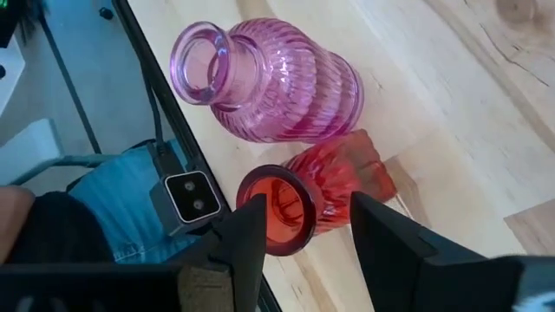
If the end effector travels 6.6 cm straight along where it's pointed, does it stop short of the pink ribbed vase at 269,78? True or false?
false
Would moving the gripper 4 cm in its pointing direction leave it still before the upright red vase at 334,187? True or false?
false
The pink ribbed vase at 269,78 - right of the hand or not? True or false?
false
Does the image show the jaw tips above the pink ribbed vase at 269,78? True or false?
false
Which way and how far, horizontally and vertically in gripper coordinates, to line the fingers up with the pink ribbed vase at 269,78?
1.6 cm to the left, 4.5 cm up
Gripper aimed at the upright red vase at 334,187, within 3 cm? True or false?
true
